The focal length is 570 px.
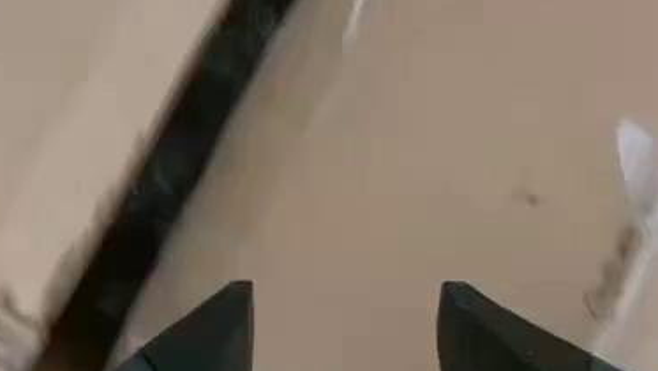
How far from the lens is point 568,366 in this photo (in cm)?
7.3

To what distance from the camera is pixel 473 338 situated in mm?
88

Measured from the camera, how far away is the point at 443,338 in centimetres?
10.0

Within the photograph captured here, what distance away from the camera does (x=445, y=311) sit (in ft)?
0.325
